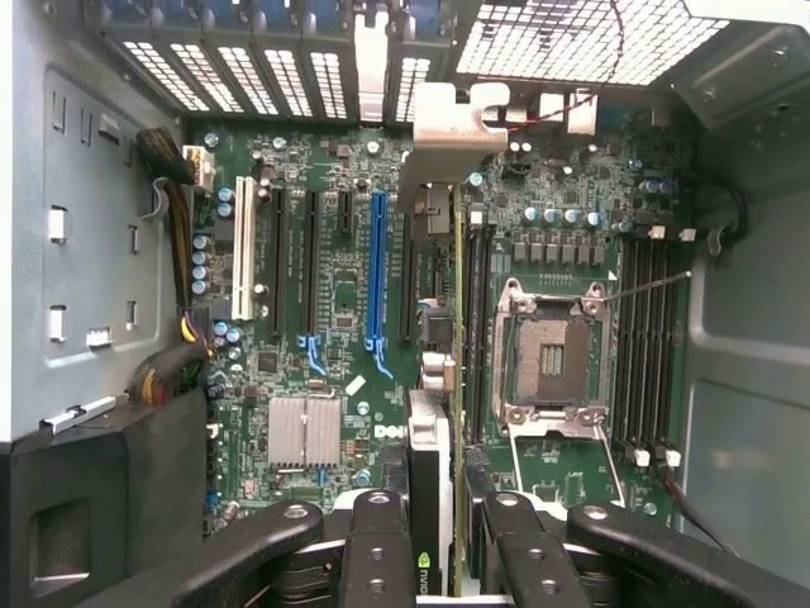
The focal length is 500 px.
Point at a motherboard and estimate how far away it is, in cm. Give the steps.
Location: (327, 291)
Opposite edges: (212, 322), (685, 314)
Size in pixels = √((685 − 212)² + (322 − 314)²) = 473 px
Real size ≈ 30.9 cm
Depth = focal length × real size ÷ size in pixels = 500 × 30.9 ÷ 473 = 32.7 cm
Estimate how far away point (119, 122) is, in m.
0.235
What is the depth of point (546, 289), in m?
0.325
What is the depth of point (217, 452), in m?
0.315
